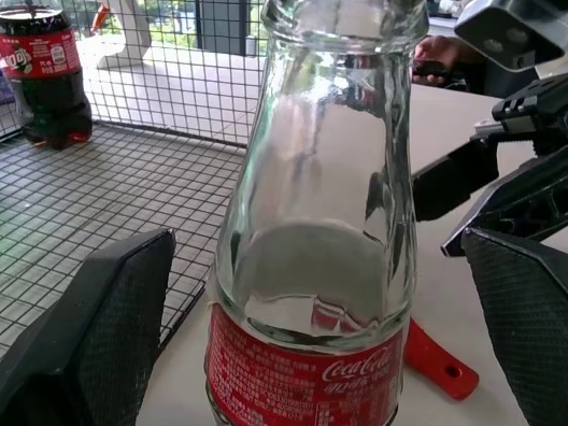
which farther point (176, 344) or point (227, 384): point (176, 344)
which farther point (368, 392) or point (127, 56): point (127, 56)
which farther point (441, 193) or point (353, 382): point (441, 193)
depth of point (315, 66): 0.084 metres
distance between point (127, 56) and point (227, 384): 0.571 metres
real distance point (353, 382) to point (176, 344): 0.131 metres
